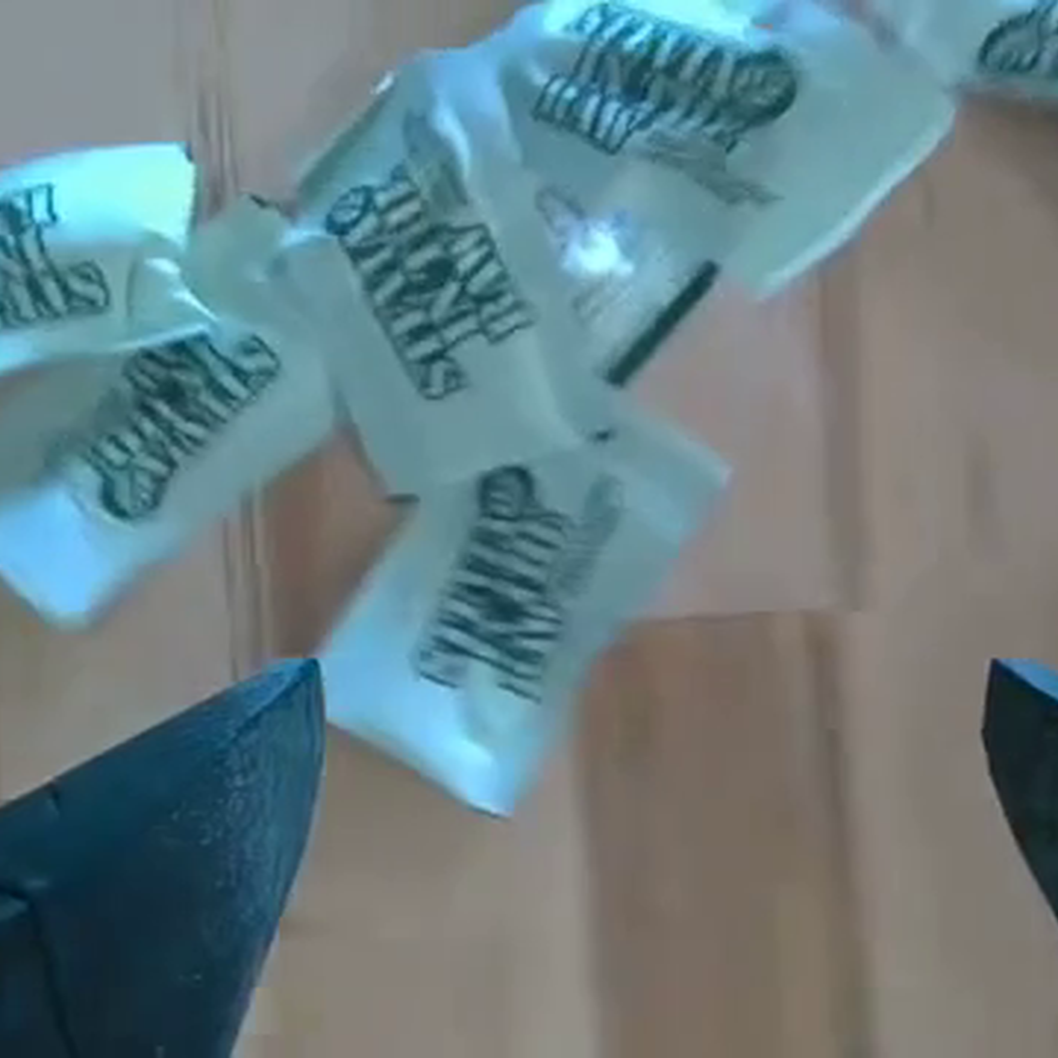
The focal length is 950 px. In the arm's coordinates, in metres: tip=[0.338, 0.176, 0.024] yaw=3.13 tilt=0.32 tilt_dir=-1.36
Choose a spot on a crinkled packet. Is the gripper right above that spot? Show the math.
Crinkled packet: pixel (533, 553)
Spot straight below the gripper: (662, 651)
Offset right in the image: about -0.018 m
Offset up in the image: about 0.014 m
Image right, in the arm's axes = (cos(yaw), sin(yaw)) = (cos(3.13), sin(3.13)) = (-1.000, 0.012)
Image up, in the arm's axes = (-sin(yaw), cos(yaw)) = (-0.012, -1.000)
Move = offset right * image right + offset up * image up = -0.018 * (-1.000, 0.012) + 0.014 * (-0.012, -1.000) = (0.018, -0.014) m
Target = tip + move = (0.338, 0.176) + (0.018, -0.014) = (0.356, 0.162) m
Length of the move = sqrt(0.018^2 + (-0.014)^2) = 0.023 m
Lined up (within 0.02 m)? 0.023 >= 0.02, so no
